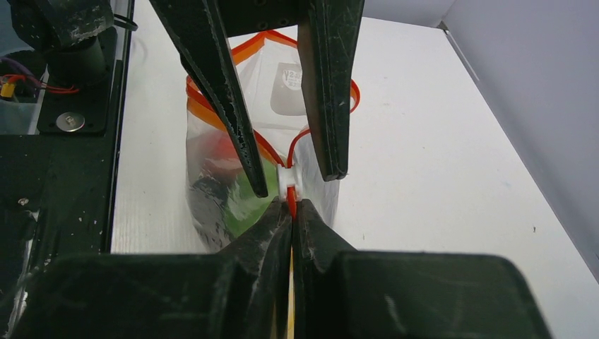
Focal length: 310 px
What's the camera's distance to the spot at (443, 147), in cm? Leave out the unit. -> 54.7
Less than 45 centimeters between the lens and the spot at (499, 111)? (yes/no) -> No
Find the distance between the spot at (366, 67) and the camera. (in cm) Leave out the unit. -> 60.6
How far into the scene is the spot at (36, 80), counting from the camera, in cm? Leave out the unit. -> 38.8
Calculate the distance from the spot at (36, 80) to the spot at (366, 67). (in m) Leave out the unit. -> 0.530
